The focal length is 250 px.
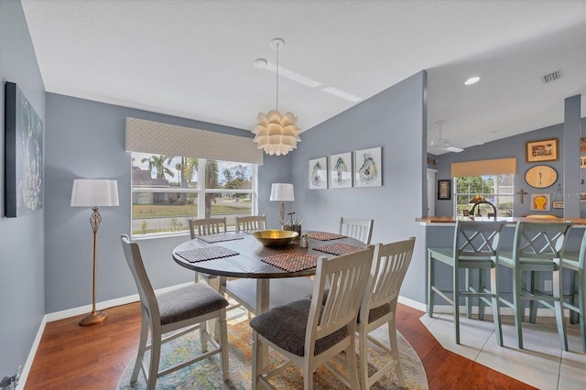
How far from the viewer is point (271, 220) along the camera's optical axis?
4.36m

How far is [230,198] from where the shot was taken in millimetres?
3951

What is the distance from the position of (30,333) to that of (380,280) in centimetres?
261

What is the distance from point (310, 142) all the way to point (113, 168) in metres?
2.83

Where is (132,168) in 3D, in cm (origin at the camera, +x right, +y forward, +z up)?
(-196, 304, 32)

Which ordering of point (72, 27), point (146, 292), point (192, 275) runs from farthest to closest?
point (192, 275) → point (72, 27) → point (146, 292)

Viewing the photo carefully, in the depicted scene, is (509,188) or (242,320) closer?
(242,320)

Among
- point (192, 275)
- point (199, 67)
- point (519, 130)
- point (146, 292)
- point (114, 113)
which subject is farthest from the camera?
point (519, 130)

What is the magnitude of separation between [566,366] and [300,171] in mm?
3664

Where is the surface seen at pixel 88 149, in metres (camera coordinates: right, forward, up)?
(-2.22, 2.70, 0.49)

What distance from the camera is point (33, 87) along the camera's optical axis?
193 cm

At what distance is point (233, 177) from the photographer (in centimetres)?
399

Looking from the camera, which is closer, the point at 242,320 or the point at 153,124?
the point at 242,320

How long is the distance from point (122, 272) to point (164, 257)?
1.52 ft

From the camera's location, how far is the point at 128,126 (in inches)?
114

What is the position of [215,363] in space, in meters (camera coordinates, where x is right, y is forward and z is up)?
(-0.58, 1.88, -1.28)

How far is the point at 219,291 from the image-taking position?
2.13 metres

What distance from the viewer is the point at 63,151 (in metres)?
2.56

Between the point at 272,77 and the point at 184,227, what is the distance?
230 cm

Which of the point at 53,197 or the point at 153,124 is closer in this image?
the point at 53,197

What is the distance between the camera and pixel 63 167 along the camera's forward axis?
8.39 ft

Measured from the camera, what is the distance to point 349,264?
1.17 meters

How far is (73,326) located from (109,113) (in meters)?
2.24
